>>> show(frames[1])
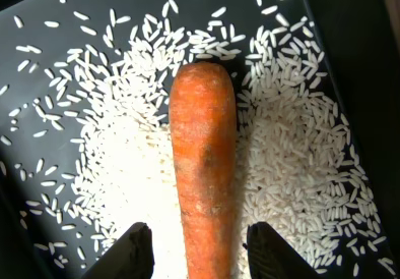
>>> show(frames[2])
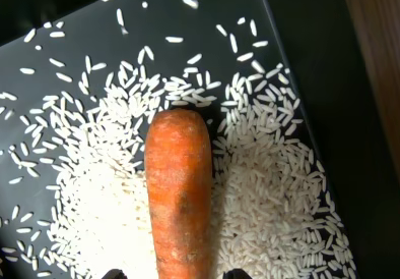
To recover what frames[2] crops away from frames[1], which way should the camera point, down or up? Down
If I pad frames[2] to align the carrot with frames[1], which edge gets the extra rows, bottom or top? Bottom
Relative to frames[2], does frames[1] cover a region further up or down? Down
